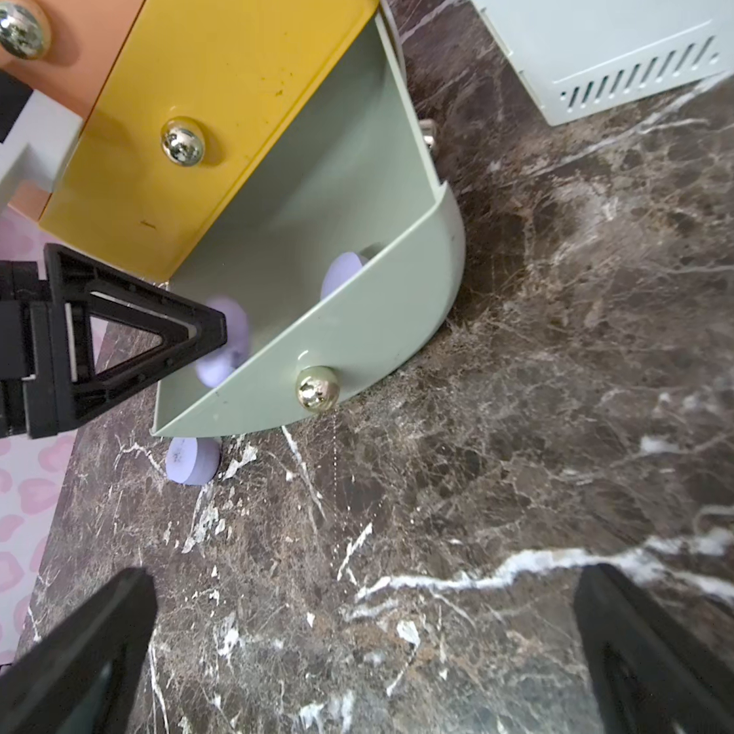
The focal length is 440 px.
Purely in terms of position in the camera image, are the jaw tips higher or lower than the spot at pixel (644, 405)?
lower
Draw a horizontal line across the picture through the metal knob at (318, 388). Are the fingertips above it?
nope
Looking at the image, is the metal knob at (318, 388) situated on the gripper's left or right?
left
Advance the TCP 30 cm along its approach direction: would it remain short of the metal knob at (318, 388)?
nope
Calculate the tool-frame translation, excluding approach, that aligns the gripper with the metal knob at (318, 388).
left: 2.2 cm / down: 3.0 cm
